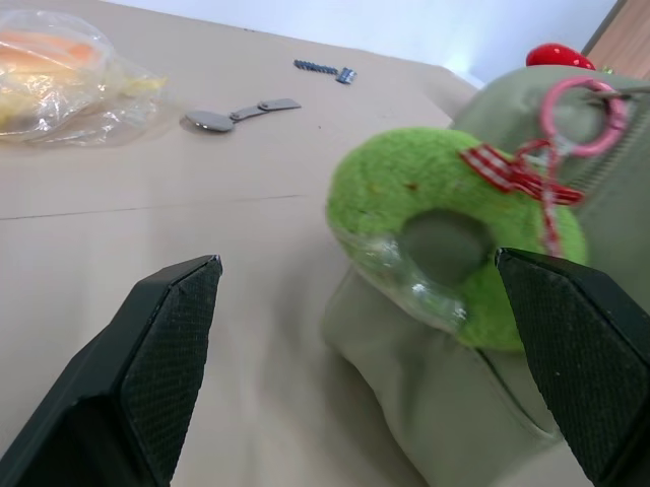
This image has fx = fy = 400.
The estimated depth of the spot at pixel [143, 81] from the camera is 0.30 meters.
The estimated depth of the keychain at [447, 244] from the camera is 0.12 meters.
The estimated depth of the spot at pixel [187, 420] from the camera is 0.08 meters.
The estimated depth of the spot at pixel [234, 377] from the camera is 0.18 meters.
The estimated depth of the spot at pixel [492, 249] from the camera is 0.12 meters.
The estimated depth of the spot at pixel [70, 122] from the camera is 0.26 meters.
